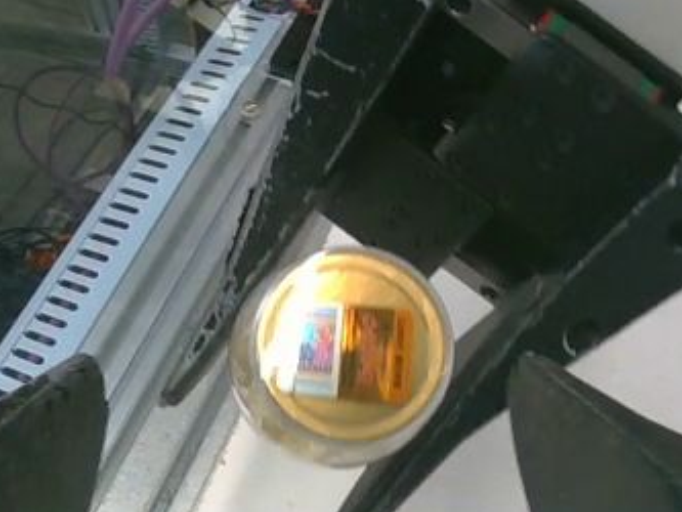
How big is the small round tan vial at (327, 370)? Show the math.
Real span ≈ 4.3 cm
Edges: (263, 435), (421, 277)
Span in pixels = √((421 − 263)² + (435 − 277)²) = 223 px
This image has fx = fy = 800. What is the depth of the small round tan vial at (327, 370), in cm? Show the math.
Depth = focal length × real span ÷ span in pixels = 800 × 4.3 ÷ 223 = 15.4 cm
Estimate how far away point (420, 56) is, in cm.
19.7
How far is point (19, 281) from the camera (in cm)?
41.6
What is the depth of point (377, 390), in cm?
15.0
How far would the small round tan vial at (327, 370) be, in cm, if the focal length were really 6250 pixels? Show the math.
Depth = focal length × real span ÷ span in pixels = 6250 × 4.3 ÷ 223 = 120.5 cm
